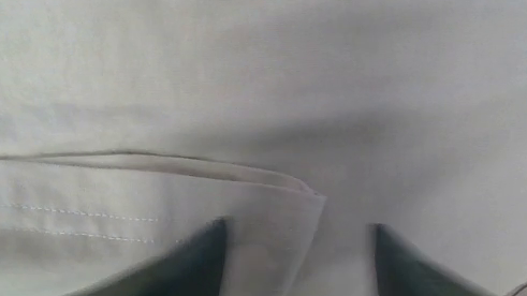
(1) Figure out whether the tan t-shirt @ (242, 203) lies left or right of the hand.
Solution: left
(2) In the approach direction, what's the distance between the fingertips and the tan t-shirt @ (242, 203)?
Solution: 1.8 cm
